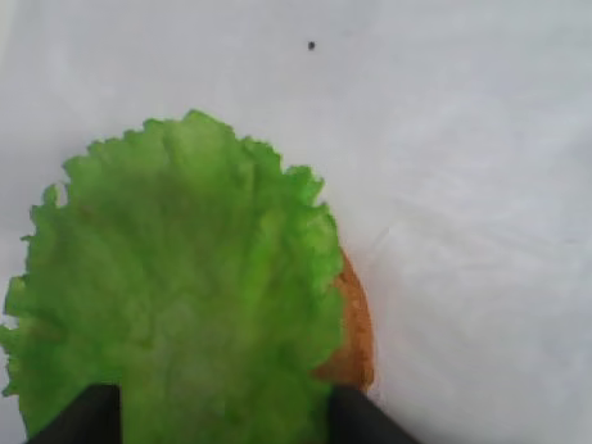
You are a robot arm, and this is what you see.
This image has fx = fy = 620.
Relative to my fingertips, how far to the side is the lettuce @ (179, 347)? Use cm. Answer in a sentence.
The arm's lateral step to align the jaws with the lettuce @ (179, 347) is 1.2 cm to the left.
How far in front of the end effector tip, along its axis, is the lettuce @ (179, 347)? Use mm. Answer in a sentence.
In the pointing direction, the distance still to close between the jaws and the lettuce @ (179, 347) is 36 mm.
